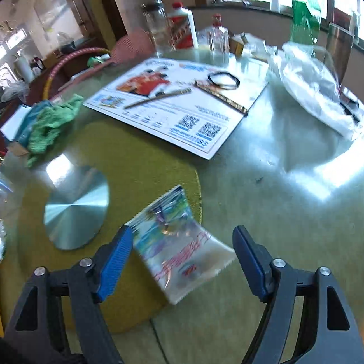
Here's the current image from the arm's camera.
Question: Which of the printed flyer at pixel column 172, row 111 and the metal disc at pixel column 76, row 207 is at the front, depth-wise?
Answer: The metal disc

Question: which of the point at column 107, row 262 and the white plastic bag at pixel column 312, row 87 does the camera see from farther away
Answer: The white plastic bag at pixel column 312, row 87

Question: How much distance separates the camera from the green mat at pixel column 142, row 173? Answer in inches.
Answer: 7.8 inches

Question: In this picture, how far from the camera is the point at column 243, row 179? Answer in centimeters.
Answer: 18.0 centimeters

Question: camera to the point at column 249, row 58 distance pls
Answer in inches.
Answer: 12.2 inches

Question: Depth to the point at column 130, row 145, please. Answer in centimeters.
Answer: 22.1 centimeters

